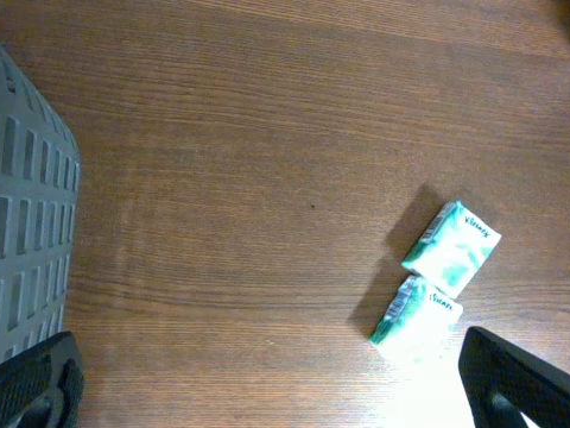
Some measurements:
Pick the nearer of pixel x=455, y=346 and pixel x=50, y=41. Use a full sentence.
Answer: Of pixel x=455, y=346 and pixel x=50, y=41, the camera is closer to pixel x=50, y=41.
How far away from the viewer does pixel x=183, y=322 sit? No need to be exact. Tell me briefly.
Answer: The estimated depth of pixel x=183, y=322 from the camera is 335mm.
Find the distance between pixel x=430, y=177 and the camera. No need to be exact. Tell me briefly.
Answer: The estimated depth of pixel x=430, y=177 from the camera is 380mm.
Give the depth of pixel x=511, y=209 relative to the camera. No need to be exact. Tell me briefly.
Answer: From the viewpoint of this photo, pixel x=511, y=209 is 395mm away.
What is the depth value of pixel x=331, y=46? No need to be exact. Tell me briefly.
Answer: Looking through the camera, pixel x=331, y=46 is about 366mm away.
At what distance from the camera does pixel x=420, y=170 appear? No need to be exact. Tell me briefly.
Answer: The z-distance from the camera to pixel x=420, y=170 is 378mm.
